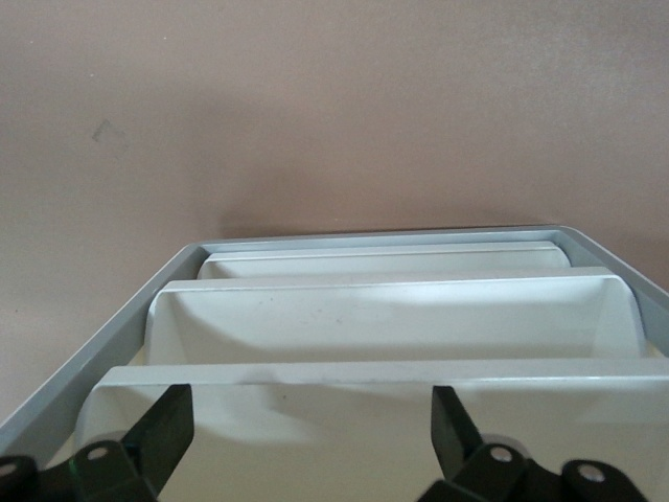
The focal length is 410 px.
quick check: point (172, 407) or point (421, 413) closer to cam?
point (172, 407)

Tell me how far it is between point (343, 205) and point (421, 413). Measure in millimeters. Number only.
172

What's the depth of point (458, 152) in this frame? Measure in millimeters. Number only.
276

